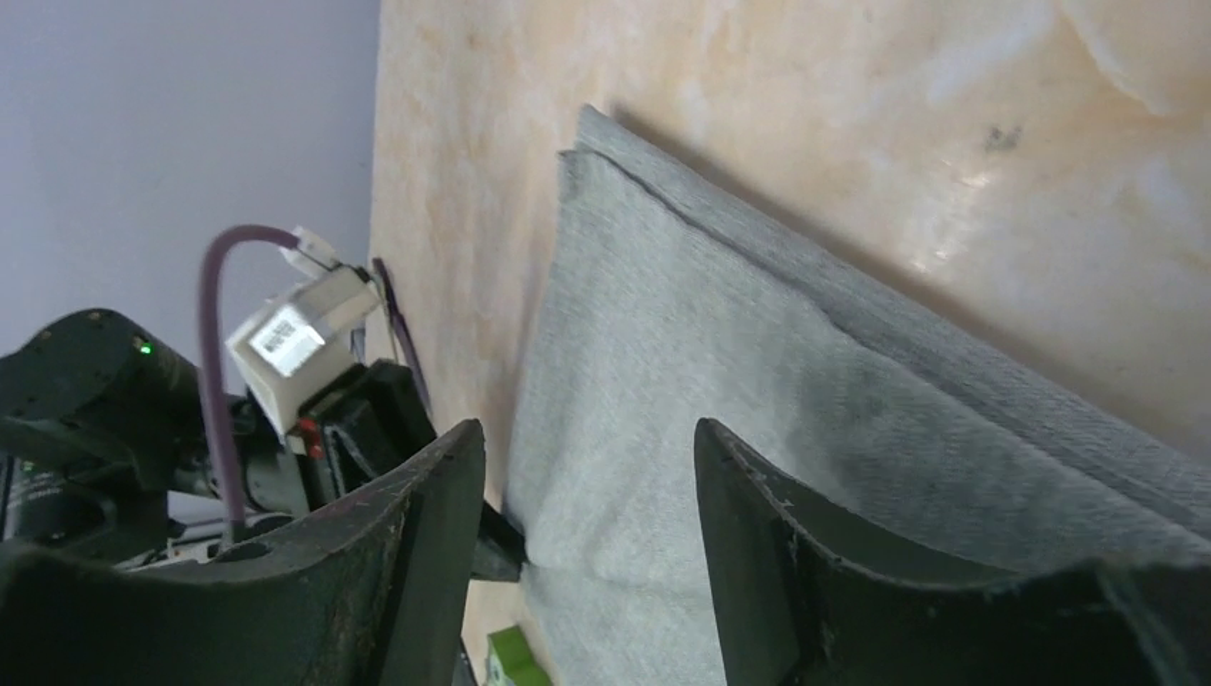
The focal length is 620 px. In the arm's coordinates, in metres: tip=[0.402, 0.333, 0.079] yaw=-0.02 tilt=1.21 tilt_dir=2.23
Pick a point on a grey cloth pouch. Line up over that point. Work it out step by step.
Grey cloth pouch: at (709, 320)
Spot straight below the gripper: (752, 414)
Gap right in the picture ≈ -0.011 m
Gap up in the picture ≈ 0.027 m
Picture right, in the arm's axes = (cos(yaw), sin(yaw)) = (cos(-0.02), sin(-0.02)) = (1.000, -0.020)
Picture up, in the arm's axes = (-sin(yaw), cos(yaw)) = (0.020, 1.000)
Move = gap right × picture right + gap up × picture up = -0.011 × (1.000, -0.020) + 0.027 × (0.020, 1.000) = (-0.010, 0.027) m
New position = tip + move = (0.402, 0.333) + (-0.010, 0.027) = (0.392, 0.360) m
Distance to move = √((-0.010)² + 0.027²) = 0.029 m
Lined up to begin with (within 0.02 m)? 0.029 ≥ 0.02, so no
